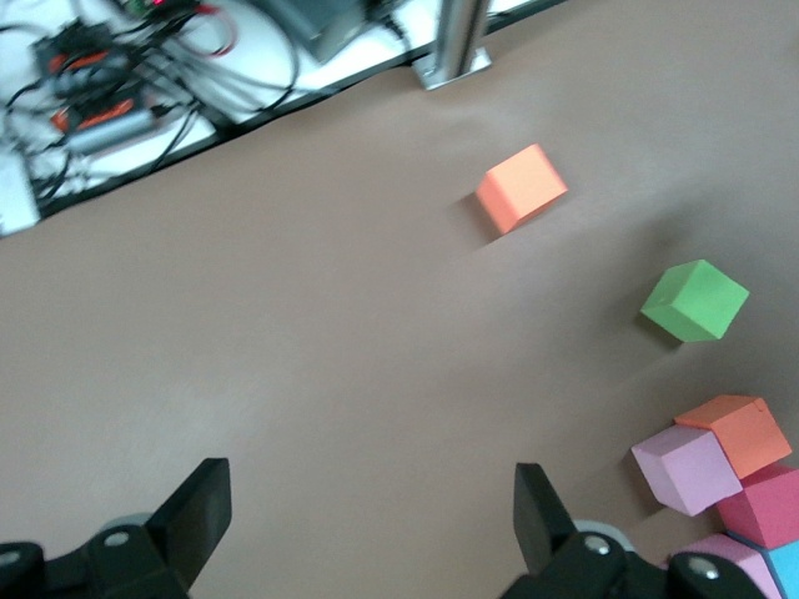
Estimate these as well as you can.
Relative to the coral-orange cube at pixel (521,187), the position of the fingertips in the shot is lower.
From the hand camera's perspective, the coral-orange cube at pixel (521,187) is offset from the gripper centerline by 152 millimeters up.
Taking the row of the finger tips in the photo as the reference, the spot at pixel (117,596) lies below it.
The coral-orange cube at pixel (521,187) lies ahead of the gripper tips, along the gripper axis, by 345 millimeters.
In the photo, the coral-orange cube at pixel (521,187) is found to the right of the gripper.
